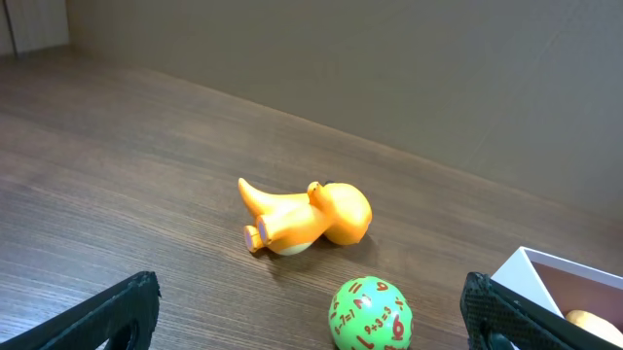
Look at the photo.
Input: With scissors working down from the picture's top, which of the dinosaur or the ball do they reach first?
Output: the dinosaur
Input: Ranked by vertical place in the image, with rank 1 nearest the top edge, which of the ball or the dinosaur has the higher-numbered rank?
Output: the ball
